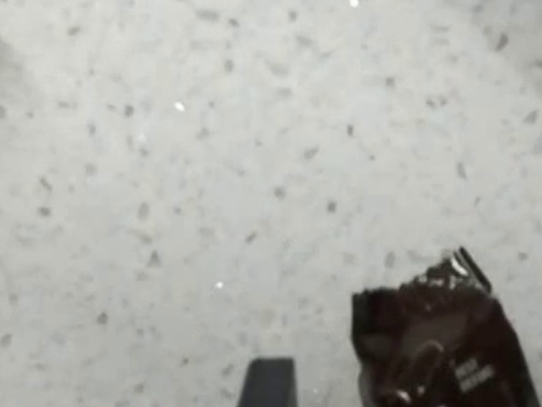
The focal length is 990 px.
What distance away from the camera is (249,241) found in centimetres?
19.6

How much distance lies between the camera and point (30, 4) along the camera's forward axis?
0.644 ft

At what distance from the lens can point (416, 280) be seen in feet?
0.61

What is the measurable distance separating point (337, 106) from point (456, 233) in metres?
0.03

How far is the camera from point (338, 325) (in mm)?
195

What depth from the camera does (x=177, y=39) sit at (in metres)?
0.19

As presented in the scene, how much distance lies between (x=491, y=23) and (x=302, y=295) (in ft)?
0.21

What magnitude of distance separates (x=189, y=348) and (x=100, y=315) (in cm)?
2.0

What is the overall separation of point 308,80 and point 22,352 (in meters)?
0.08

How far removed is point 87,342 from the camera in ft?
0.68

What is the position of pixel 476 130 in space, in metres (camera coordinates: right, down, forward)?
(0.038, -0.014, 0.182)

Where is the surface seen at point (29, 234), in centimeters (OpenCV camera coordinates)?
(-4.8, 0.7, 20.6)

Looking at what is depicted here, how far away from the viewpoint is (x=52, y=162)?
0.662 ft

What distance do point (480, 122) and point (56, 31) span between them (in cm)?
8.2

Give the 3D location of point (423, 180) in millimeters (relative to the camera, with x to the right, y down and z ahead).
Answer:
(29, -4, 186)

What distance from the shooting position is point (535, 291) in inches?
7.29

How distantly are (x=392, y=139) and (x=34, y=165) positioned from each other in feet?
0.23

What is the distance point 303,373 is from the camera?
0.20 meters
